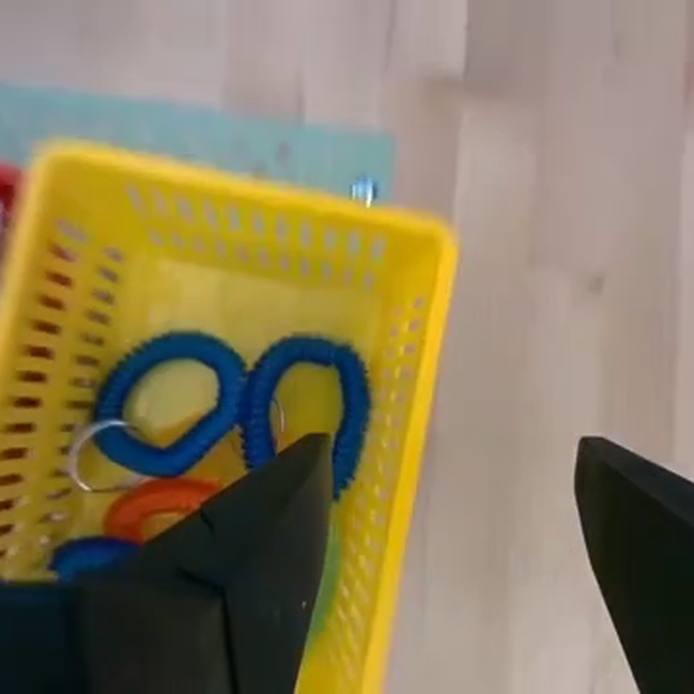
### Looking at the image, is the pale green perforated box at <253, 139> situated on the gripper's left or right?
left

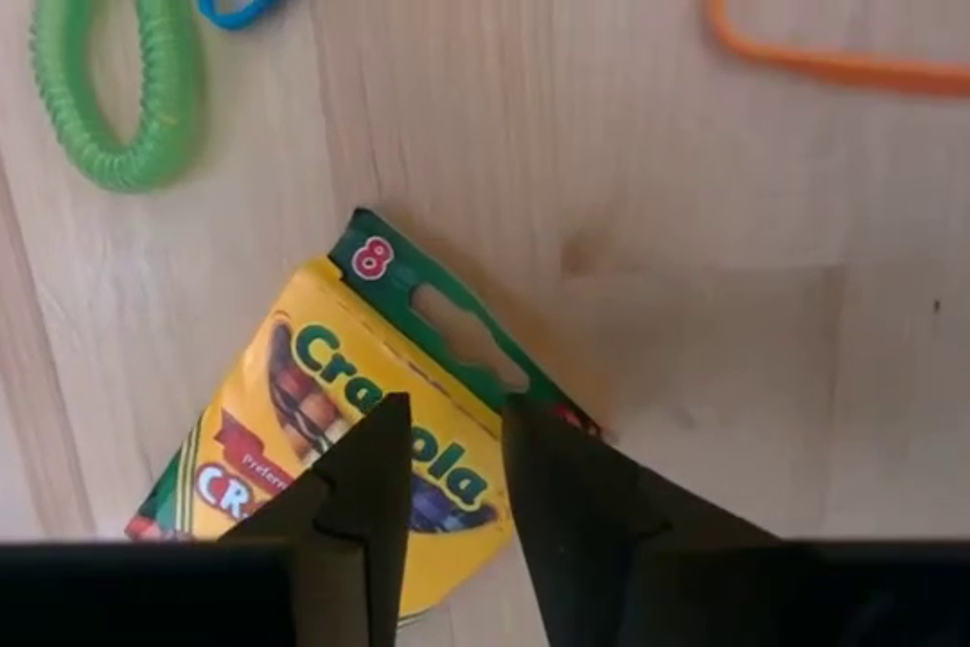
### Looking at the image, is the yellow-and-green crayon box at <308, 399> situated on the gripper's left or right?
left

